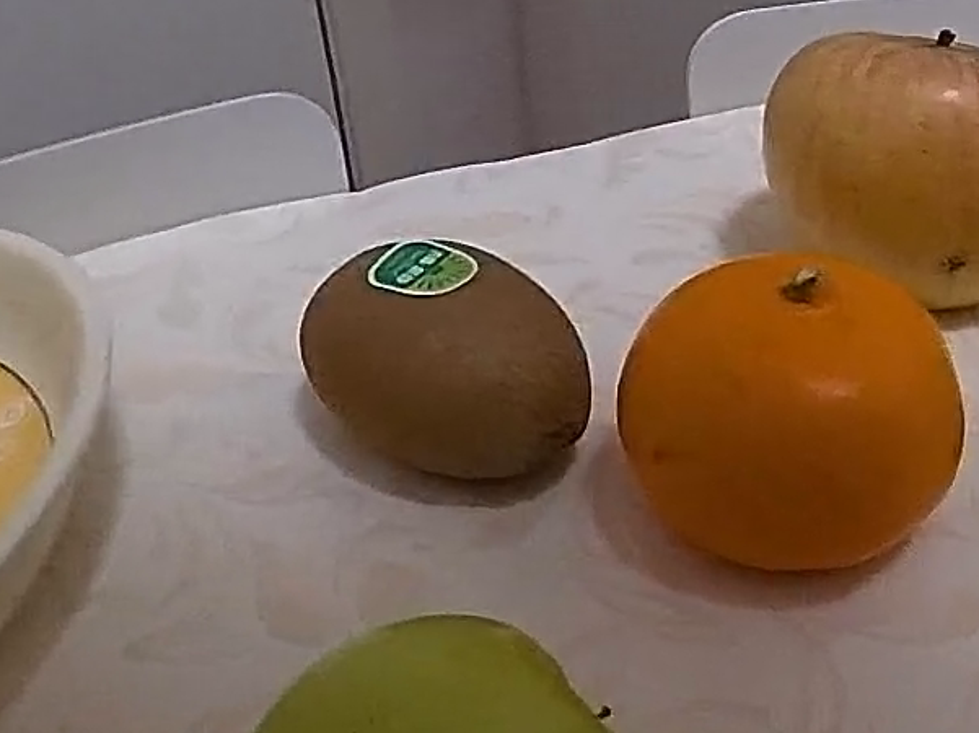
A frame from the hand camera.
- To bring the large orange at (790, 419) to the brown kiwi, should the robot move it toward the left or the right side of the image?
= left
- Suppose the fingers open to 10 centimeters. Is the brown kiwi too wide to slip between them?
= no
